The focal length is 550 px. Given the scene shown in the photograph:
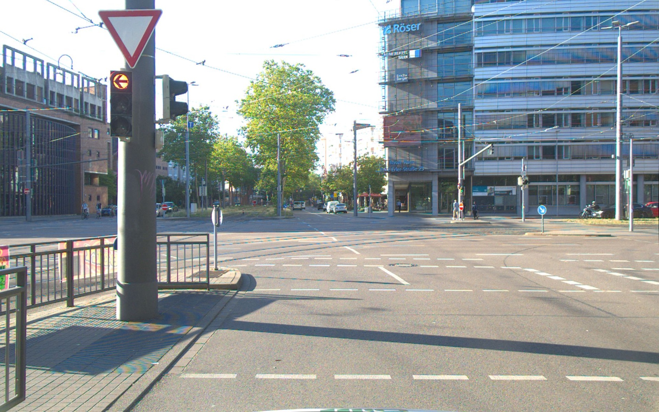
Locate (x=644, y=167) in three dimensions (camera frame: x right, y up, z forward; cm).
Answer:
(3280, 354, 5865)

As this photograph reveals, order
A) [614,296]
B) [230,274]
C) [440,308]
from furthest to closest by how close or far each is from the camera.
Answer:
[230,274] > [614,296] > [440,308]

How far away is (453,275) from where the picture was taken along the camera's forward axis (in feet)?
39.9

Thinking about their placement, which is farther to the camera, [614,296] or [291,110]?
[291,110]

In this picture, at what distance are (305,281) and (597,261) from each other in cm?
890

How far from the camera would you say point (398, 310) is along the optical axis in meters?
8.14

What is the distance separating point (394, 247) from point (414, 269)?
5.92 m

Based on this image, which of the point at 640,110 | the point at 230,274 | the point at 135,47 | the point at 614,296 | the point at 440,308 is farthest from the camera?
the point at 640,110

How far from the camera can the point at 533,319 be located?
7.56 meters

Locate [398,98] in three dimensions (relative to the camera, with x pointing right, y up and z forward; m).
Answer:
(7.38, 11.53, 64.56)

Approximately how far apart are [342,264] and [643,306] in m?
7.22

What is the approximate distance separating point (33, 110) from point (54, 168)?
7.91 m

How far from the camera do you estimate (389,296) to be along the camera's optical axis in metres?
9.34

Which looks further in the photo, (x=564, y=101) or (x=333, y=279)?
(x=564, y=101)

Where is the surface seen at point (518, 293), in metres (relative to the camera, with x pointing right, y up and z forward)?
(3.23, -1.53, 9.77)

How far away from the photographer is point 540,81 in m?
59.5

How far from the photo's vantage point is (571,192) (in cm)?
6493

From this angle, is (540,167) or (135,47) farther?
(540,167)

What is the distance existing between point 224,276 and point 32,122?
67.6 m

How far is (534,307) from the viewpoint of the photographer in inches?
331

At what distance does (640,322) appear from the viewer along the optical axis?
296 inches

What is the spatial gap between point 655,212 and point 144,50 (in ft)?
170

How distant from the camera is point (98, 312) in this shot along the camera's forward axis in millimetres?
7807
